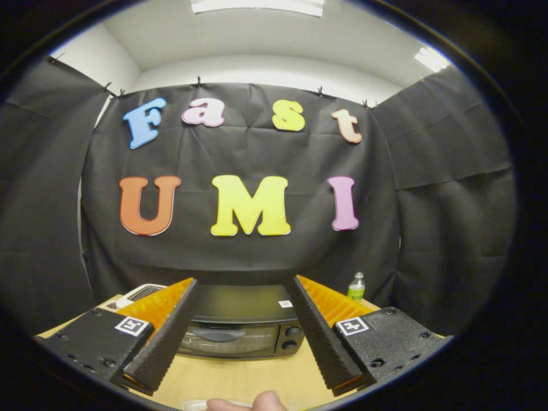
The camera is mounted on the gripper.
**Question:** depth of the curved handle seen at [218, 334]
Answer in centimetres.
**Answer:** 27.0 cm

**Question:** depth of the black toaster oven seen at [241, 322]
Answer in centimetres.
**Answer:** 29.9 cm

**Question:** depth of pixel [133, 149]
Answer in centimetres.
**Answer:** 74.3 cm

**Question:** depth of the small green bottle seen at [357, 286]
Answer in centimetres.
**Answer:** 52.5 cm

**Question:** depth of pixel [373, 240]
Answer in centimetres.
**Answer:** 89.4 cm

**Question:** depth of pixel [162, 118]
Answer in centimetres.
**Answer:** 82.1 cm

